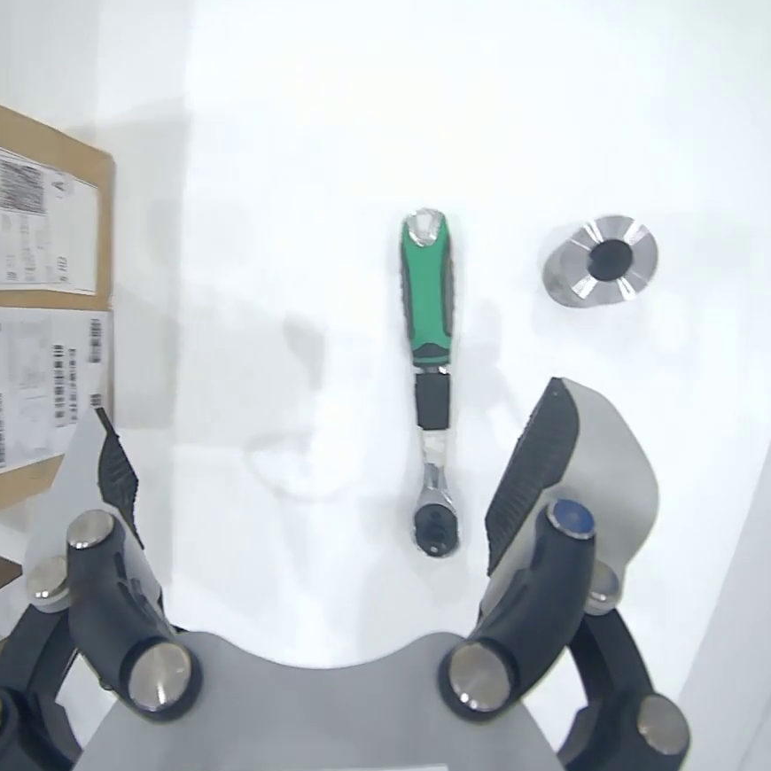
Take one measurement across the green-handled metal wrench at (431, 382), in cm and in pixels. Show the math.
Physical size ~ 19.5 cm
Endpoints: (424, 209), (440, 557)
Size in pixels = sqrt((440 - 424)**2 + (557 - 209)**2) = 348 px
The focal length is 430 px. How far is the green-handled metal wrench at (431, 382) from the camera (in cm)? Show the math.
Distance = focal length * physical size / size in pixels = 430 * 19.5 / 348 = 24.1 cm
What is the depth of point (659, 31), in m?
0.201
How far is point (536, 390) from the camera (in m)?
0.241
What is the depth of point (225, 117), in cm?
27.0
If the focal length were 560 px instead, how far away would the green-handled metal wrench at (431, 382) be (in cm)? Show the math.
Distance = focal length * physical size / size in pixels = 560 * 19.5 / 348 = 31.4 cm
